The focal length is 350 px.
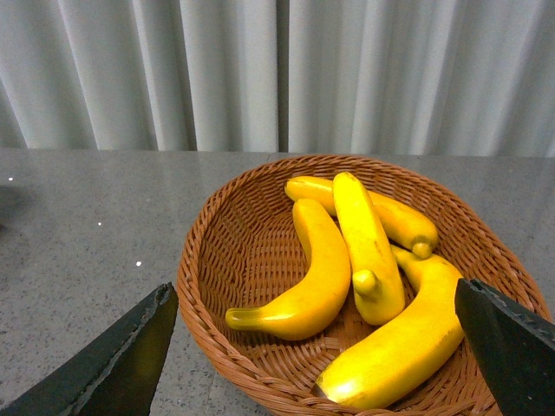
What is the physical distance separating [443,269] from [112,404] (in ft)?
0.890

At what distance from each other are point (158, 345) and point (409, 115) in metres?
0.634

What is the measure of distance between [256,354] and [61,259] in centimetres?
24.9

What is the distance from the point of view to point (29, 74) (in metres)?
0.581

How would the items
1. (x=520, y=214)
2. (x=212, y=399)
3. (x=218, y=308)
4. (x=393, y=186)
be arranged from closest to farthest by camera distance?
(x=212, y=399) → (x=218, y=308) → (x=393, y=186) → (x=520, y=214)

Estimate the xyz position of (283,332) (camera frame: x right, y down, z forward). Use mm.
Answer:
(4, 88, 252)

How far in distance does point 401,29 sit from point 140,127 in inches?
19.31

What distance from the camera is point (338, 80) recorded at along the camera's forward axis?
1.957 feet

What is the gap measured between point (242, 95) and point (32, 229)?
382mm

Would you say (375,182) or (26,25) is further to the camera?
(26,25)

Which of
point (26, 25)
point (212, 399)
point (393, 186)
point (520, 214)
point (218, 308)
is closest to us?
point (212, 399)

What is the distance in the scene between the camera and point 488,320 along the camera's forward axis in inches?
3.40

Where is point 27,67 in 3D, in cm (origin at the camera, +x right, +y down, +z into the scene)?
(-42.2, -24.4, 57.6)

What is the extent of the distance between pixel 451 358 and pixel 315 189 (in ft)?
0.728

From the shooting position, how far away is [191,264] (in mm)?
262

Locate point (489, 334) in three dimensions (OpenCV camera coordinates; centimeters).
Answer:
(5.3, 3.1, 8.6)

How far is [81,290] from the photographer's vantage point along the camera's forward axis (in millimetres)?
326

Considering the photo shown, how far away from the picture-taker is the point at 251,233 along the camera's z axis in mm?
379

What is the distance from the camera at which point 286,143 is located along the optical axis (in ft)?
2.159

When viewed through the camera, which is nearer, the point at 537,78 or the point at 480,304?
the point at 480,304

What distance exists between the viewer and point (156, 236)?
0.402 metres

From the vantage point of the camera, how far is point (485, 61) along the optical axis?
563 mm

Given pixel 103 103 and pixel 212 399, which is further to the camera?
pixel 103 103
